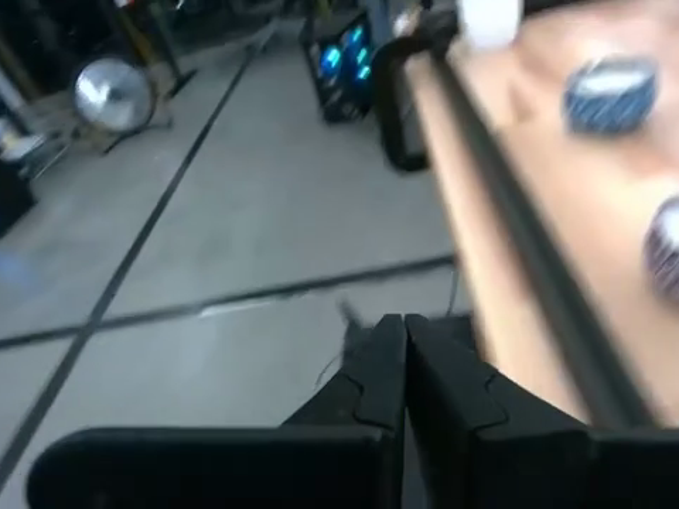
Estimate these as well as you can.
Which is at a greater distance from the camera, pixel x=338, y=146 or pixel x=128, y=105?
pixel x=128, y=105

i need the depth for pixel x=283, y=372
Report lengths in cm.
about 136 centimetres

Pixel x=204, y=373 and pixel x=79, y=113: which of them is farther from the lens?
pixel x=79, y=113

